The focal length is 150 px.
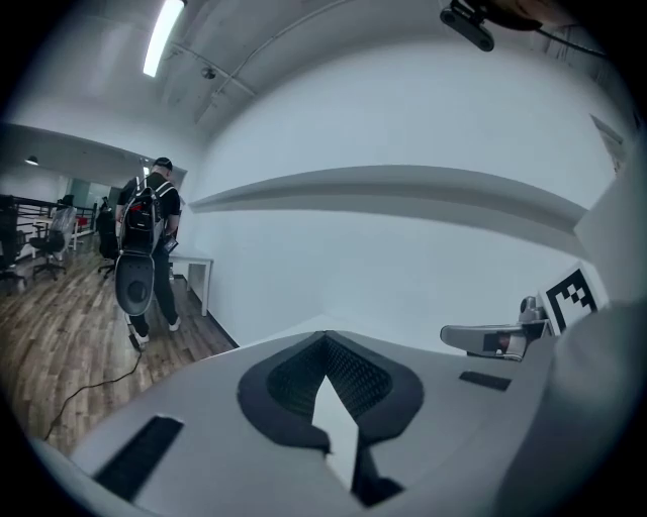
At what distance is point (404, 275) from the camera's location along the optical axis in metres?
0.647

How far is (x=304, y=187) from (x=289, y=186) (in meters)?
0.128

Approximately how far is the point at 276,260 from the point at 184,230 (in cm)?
292.3

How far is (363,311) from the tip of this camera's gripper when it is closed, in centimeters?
67.8

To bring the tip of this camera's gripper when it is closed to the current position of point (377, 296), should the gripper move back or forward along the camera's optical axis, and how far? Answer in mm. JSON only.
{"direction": "forward", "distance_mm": 589}

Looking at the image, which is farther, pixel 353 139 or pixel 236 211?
pixel 236 211

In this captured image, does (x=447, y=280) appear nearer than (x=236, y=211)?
Yes

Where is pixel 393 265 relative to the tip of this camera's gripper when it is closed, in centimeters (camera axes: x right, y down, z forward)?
(32.1, -2.2, 56.8)

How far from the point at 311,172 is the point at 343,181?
7.48 inches

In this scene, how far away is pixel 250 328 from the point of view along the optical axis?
119.1cm

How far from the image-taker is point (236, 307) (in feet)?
4.330

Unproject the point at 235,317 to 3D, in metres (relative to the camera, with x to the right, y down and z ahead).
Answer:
(-0.868, 0.582, 1.323)

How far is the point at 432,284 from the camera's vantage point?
1.902ft

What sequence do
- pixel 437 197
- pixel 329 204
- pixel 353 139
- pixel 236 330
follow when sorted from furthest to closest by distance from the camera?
pixel 236 330 > pixel 329 204 > pixel 353 139 > pixel 437 197

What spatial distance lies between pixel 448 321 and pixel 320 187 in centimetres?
102.8

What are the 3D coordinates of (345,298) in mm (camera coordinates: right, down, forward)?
(114, 211, 784)

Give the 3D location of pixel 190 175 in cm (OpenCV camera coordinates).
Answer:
(-272.2, -171.2, 230.1)

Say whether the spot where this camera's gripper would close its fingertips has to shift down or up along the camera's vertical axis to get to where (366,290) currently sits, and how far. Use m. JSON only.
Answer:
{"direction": "down", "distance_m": 0.105}

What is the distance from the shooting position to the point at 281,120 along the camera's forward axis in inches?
40.99

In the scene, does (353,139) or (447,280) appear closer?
(447,280)

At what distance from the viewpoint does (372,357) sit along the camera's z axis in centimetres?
6.5

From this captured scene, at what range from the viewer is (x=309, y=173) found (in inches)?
32.73

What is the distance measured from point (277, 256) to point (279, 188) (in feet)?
1.832

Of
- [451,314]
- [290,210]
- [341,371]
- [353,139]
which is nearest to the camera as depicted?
[341,371]

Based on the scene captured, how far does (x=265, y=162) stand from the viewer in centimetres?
106.0

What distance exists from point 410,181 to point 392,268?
435 mm

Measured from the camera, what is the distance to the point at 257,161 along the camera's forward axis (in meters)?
1.128
